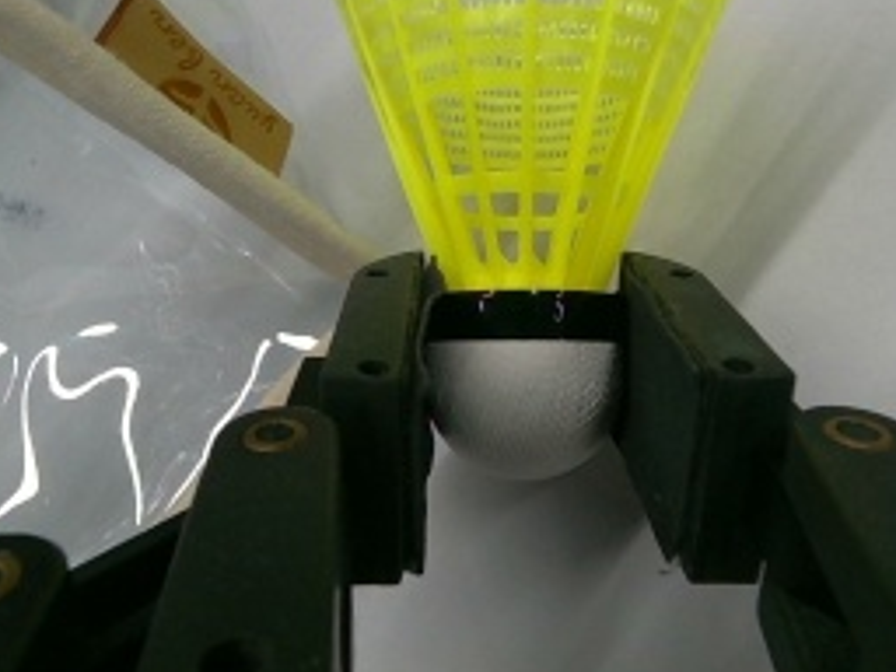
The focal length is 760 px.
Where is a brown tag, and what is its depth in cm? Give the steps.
Pixel: (145, 36)
Endpoints: (117, 11), (287, 146)
Size in pixels = √((287 - 117)² + (146 - 11)²) = 217 px
Actual size ≈ 3.0 cm
Depth = focal length × actual size / size in pixels = 760 × 3.0 / 217 = 10.5 cm
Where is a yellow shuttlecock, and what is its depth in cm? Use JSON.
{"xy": [530, 8], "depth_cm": 7.7}
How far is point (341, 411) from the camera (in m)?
0.07
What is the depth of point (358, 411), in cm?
7.3
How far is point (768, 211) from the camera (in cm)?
11.7
